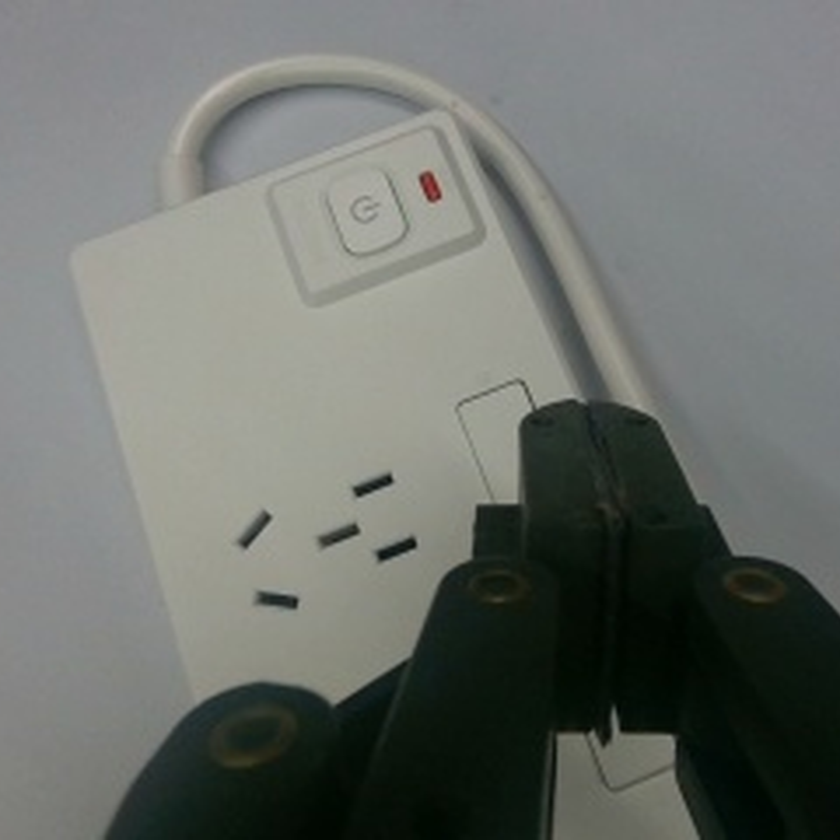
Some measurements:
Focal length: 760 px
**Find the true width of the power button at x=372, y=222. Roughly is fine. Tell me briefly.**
0.01 m wide.

